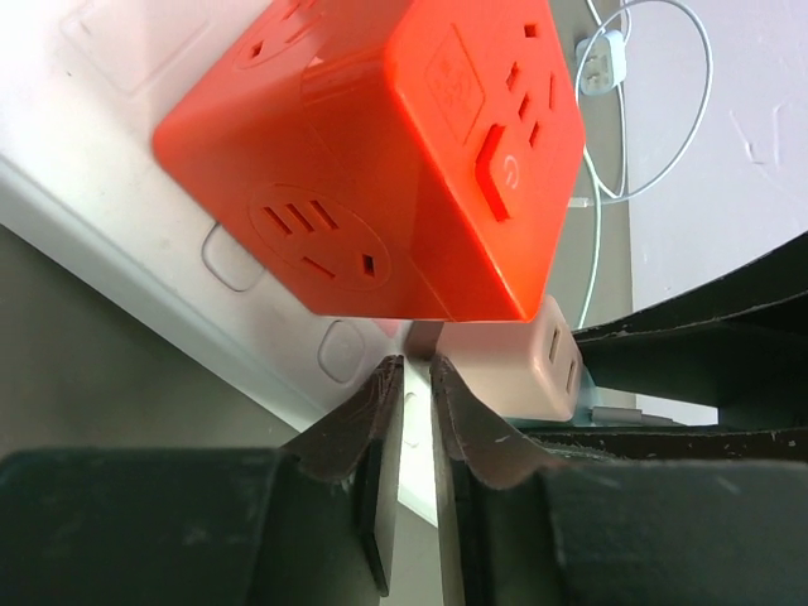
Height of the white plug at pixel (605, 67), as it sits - 25 mm
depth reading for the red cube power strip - 71 mm
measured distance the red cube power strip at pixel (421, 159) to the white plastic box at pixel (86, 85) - 63 mm
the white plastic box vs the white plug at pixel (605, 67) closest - The white plastic box
